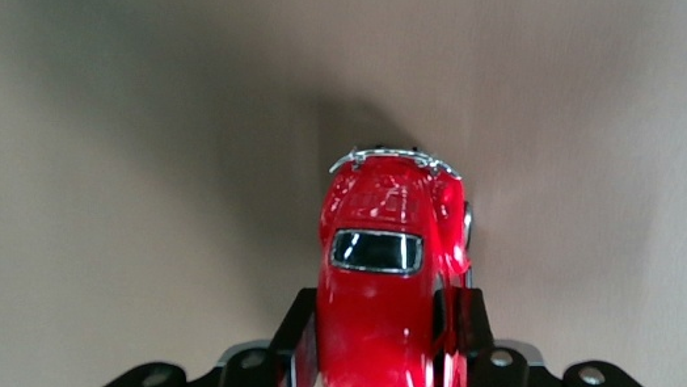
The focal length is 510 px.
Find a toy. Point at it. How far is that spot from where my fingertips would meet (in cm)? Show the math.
Where the fingertips would meet: pixel (389, 316), depth ≈ 16.4 cm
Toy: pixel (395, 215), depth ≈ 13.4 cm
Forward = object depth − fingertip depth = 13.4 − 16.4 = -3.0 cm
Right of the fingertips ≈ 0.4 cm
Down from the fingertips ≈ -3.8 cm
Distance = √(forward² + right² + down²) = √((-3.0)² + 0.4² + (-3.8)²) = 4.9 cm
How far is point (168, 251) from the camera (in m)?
0.193
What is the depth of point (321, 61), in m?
0.156
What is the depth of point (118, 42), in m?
0.174
